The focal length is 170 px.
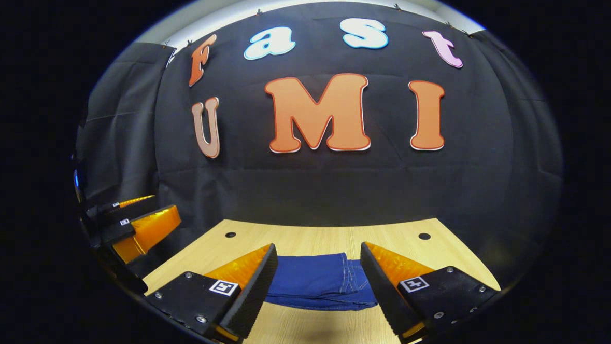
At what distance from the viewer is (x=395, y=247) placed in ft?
1.554

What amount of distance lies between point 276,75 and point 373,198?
0.665 m

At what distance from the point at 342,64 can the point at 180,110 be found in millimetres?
816

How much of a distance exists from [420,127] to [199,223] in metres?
1.196

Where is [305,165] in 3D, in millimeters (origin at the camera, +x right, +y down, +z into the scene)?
(0, -28, 604)

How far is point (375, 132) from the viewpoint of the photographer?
0.519 metres

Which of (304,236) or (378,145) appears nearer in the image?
(378,145)

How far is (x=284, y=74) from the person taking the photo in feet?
1.678

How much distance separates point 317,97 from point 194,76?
68.5 centimetres

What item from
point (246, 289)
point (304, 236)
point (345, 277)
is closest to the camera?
point (246, 289)

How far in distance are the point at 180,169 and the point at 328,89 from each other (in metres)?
0.851

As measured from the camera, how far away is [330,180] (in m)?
0.612

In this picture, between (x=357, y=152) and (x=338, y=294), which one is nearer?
(x=338, y=294)

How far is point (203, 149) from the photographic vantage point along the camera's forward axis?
68.0cm

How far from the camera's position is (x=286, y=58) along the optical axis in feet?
1.612

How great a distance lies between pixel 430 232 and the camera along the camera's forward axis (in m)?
0.507

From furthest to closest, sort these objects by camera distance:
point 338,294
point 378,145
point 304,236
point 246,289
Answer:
point 304,236 → point 378,145 → point 338,294 → point 246,289

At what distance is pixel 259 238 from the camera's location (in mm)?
637

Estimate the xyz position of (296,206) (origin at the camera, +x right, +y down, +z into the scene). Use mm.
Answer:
(-41, 167, 690)

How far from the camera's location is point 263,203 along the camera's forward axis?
28.26 inches

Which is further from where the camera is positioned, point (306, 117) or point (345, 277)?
point (306, 117)

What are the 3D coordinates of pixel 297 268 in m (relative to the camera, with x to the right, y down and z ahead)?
(-0.029, 0.320, 0.409)

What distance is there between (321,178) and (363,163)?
0.166 m
